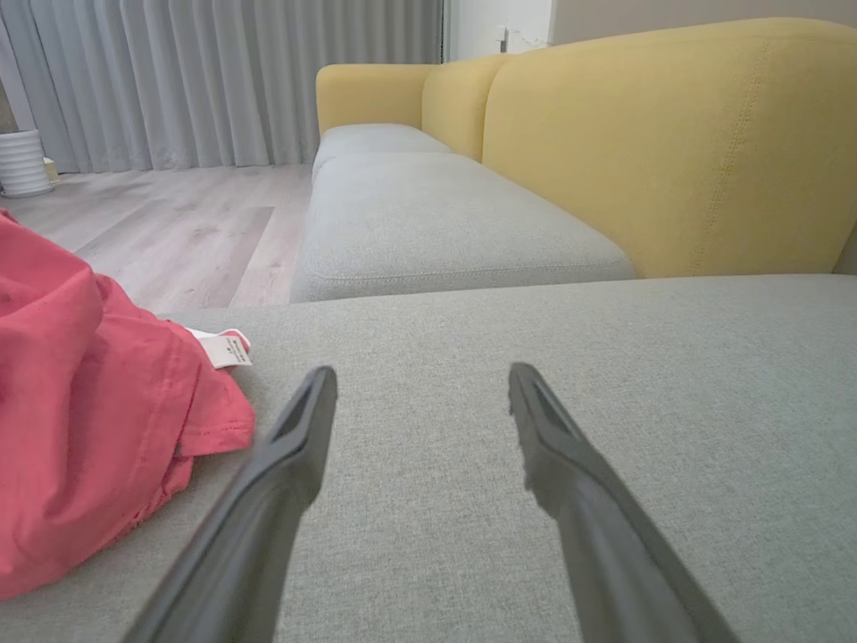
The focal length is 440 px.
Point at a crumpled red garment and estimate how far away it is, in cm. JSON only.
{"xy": [37, 421], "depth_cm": 18.3}
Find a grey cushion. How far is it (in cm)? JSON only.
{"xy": [696, 383], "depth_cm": 32.1}
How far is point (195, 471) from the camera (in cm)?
25.9
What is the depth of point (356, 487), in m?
0.25
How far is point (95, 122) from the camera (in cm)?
318.7
